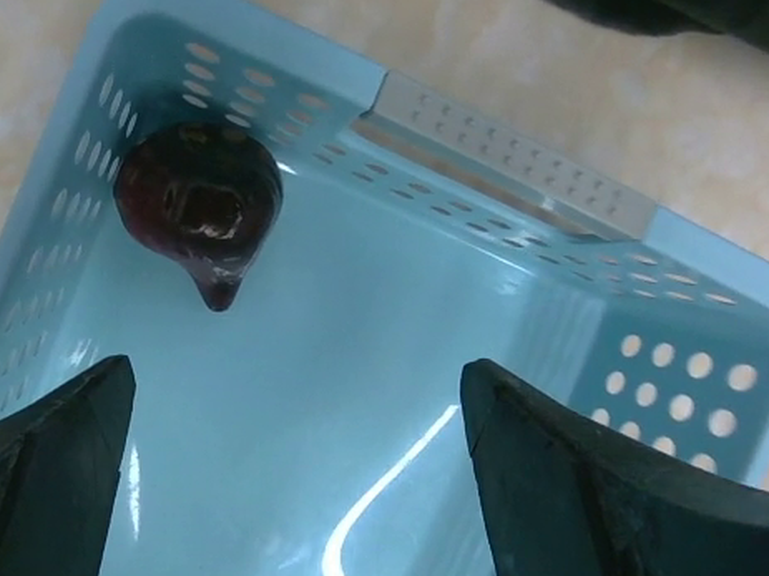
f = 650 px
Q: The spot occupied by the basket at pixel (x=298, y=545) is where the dark red toy apple at pixel (x=198, y=188) needs to end up; what move in the camera's left/right, up/down and forward/back directions gets it there? I need it in millimetres. Count right and up and forward as positive. Return JSON.
A: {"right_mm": 29, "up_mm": -126, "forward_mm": 62}
Q: With the gripper fingers opening to 20 millimetres, is the dark red toy apple too wide to fit between them? Return JSON.
A: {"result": true}
